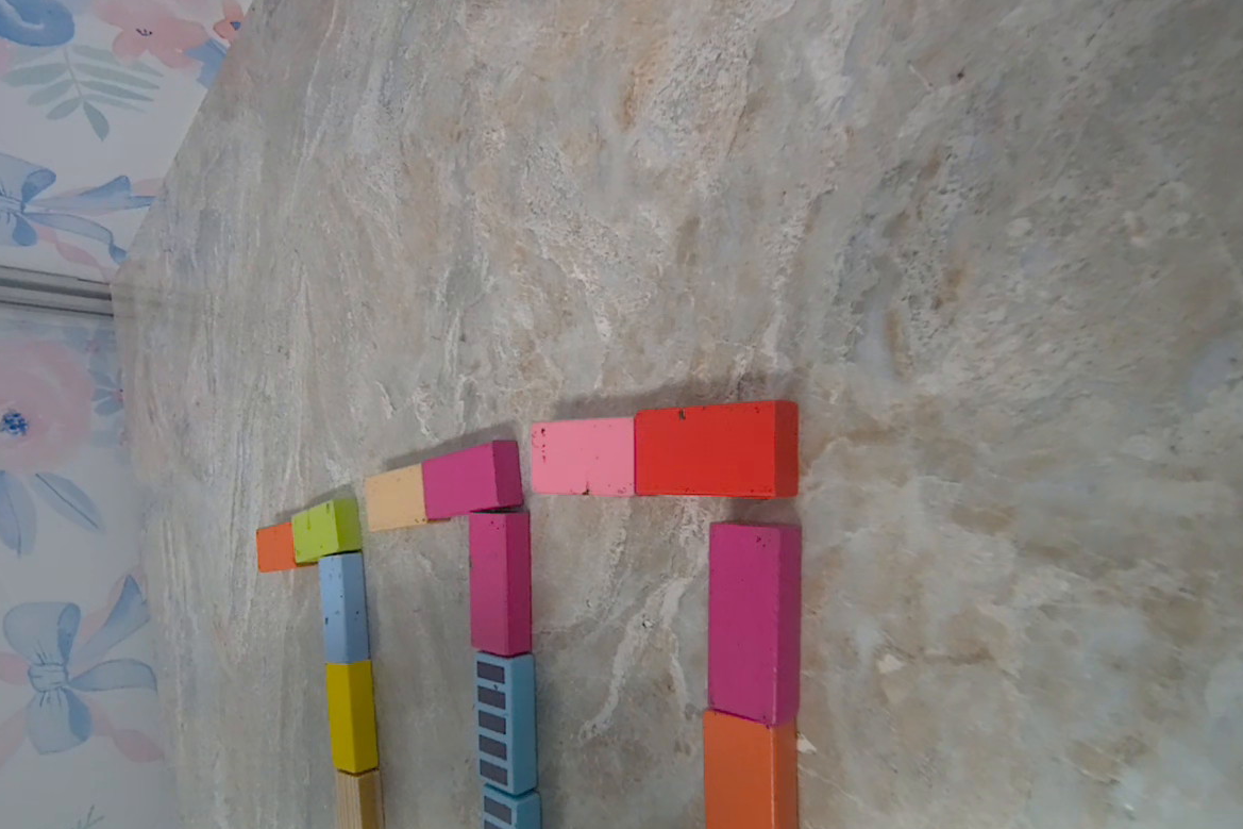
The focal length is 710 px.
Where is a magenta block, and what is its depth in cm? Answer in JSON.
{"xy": [501, 532], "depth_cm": 32.9}
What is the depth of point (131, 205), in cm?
72.2
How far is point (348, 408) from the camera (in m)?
0.448
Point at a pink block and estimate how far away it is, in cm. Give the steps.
Location: (755, 554)
Opposite edges: (754, 525), (754, 720)
Size in the image = 720 - 525 = 195 px
Real size: about 6.2 cm
Distance from the camera = focal length * real size / size in the image = 710 * 6.2 / 195 = 22.6 cm
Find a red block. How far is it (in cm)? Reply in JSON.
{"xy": [699, 448], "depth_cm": 25.3}
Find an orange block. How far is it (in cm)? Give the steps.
Location: (749, 753)
Opposite edges: (706, 814), (797, 813)
Size in the image = sqrt((797 - 706)^2 + (814 - 813)^2) = 91 px
Real size: about 3.3 cm
Distance from the camera = focal length * real size / size in the image = 710 * 3.3 / 91 = 25.7 cm
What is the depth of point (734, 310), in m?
0.262
